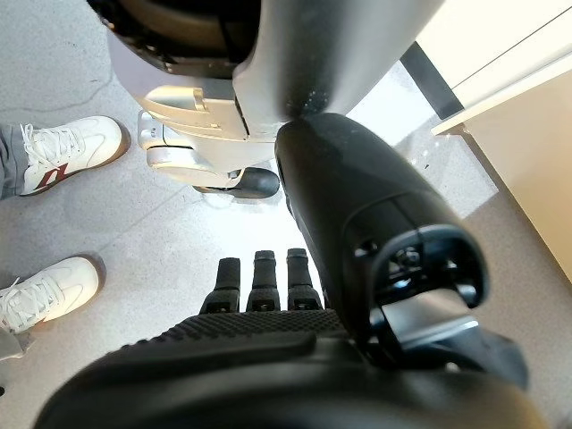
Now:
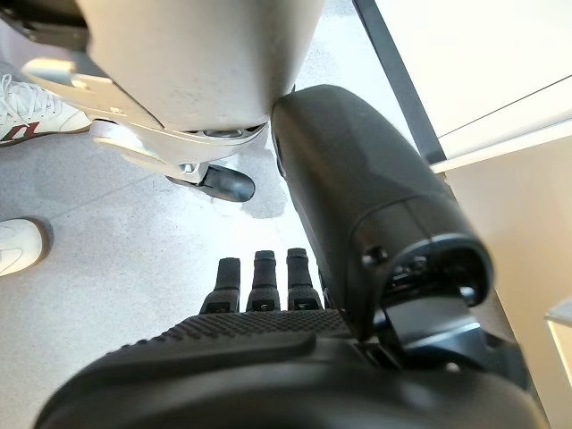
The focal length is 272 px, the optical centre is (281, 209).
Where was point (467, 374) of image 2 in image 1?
on the gripper
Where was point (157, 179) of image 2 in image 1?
[186, 192]
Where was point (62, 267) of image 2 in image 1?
[119, 293]
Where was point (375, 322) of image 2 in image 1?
on the gripper
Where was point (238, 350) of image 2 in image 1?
on the gripper
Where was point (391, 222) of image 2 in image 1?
on the gripper
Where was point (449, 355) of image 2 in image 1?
on the gripper
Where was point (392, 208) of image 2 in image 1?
on the gripper
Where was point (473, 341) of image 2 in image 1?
on the gripper
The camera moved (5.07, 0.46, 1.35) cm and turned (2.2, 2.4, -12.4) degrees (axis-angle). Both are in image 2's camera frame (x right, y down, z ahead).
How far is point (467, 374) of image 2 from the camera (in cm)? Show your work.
Match in image 1: it moves with the camera, so can't triangulate
Depth: about 4.7 cm
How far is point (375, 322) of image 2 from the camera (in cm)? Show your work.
Match in image 1: it moves with the camera, so can't triangulate
Depth: about 5.2 cm
